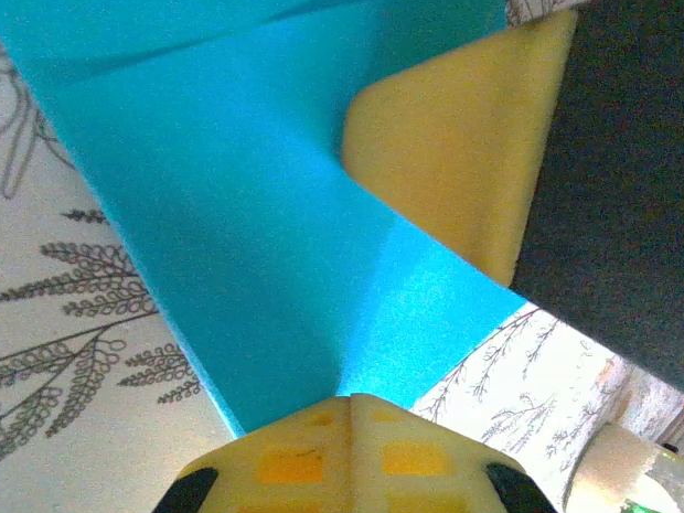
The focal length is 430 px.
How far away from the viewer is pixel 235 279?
0.254 ft

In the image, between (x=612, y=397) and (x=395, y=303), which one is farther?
(x=612, y=397)

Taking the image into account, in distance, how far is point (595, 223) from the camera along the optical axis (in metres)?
0.052

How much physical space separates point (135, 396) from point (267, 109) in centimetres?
5.3

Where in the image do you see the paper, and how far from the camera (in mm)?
[264,215], 77 mm

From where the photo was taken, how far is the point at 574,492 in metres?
0.239

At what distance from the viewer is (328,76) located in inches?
3.04

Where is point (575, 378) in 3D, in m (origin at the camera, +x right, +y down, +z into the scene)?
(0.110, 0.058, 0.200)

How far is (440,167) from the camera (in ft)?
0.209

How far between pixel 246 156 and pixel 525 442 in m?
0.178

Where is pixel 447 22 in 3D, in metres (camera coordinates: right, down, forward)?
(0.022, -0.049, 0.090)

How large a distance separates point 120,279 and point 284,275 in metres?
0.029

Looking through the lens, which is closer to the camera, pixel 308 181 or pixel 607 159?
pixel 607 159

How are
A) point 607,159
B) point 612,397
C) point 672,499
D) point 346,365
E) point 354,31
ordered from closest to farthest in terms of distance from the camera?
point 607,159 < point 354,31 < point 346,365 < point 672,499 < point 612,397

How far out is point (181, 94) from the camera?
63 millimetres

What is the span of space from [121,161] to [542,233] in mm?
59

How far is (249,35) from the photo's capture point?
6.7cm

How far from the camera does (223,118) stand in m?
0.068
